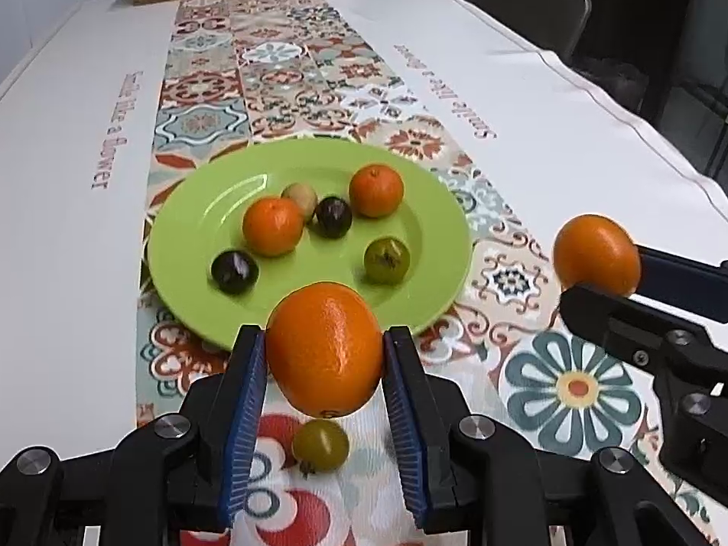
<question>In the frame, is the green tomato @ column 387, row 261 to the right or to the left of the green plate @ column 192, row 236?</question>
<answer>right</answer>
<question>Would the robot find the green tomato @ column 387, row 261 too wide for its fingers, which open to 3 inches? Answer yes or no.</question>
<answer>no</answer>
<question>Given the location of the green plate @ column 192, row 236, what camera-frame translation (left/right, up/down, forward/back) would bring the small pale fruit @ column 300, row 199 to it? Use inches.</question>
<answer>left by 3.0 inches, down by 1.0 inches, back by 0.4 inches</answer>
